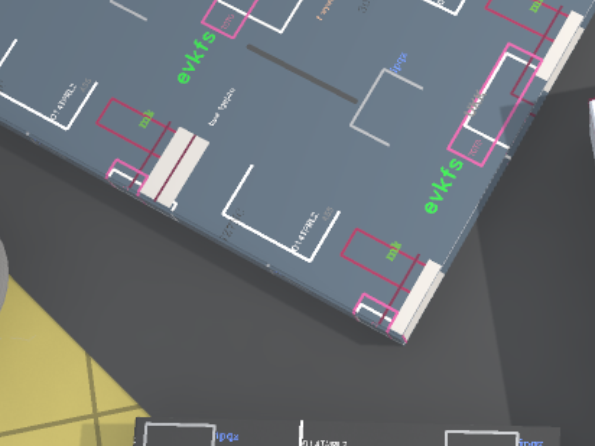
distance from camera to the book near x=257, y=38	23.9 inches.
pixel x=58, y=132 distance from lens	24.0 inches.
spatial distance pixel x=377, y=49 to the book near x=257, y=38	1.7 inches.
pixel x=390, y=308 to pixel x=439, y=285 straight line	0.9 inches.
pixel x=377, y=49 depth value	23.5 inches.
viewer distance to pixel x=467, y=9	23.5 inches.
